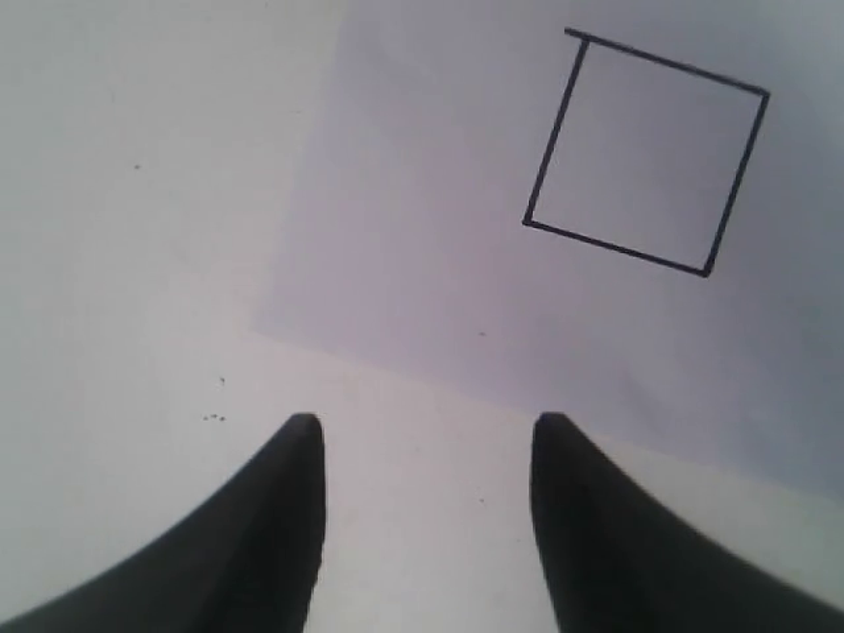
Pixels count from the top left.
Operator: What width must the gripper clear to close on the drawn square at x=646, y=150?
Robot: About 0.081 m.
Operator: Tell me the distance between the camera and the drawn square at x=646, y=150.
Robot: About 0.273 m.
